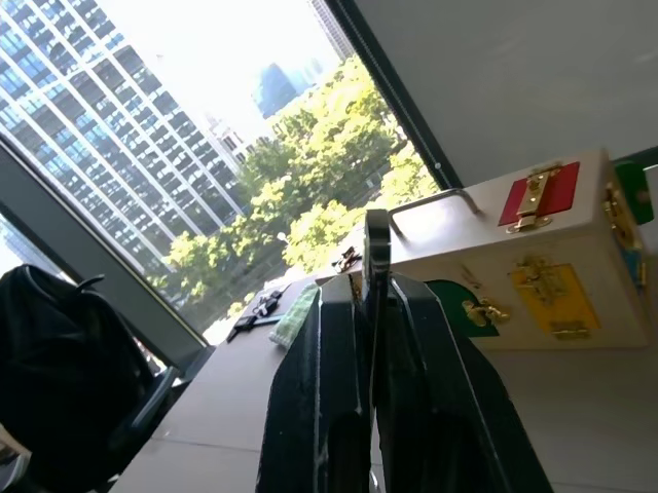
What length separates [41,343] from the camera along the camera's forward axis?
35.59 inches

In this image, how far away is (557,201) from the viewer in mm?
306

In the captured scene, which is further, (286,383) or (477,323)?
(477,323)

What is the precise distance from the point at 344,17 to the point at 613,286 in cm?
54.7

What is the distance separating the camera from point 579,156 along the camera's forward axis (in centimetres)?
34.3

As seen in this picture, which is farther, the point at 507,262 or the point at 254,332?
the point at 254,332

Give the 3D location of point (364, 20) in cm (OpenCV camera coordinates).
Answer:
(6.5, -35.5, 62.5)

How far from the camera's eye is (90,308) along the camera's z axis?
3.303 ft

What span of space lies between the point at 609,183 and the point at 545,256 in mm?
95

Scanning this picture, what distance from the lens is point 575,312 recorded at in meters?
0.311

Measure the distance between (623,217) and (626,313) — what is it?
0.268 feet

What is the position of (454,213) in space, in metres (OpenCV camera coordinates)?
(0.123, -0.033, 0.377)

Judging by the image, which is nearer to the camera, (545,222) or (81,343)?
(545,222)

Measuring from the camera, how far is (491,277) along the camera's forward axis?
0.327 m

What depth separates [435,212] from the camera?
0.401m

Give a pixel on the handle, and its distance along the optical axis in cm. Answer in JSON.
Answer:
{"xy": [377, 269], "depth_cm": 7.1}

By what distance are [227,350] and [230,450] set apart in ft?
0.879

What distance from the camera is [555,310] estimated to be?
1.040ft
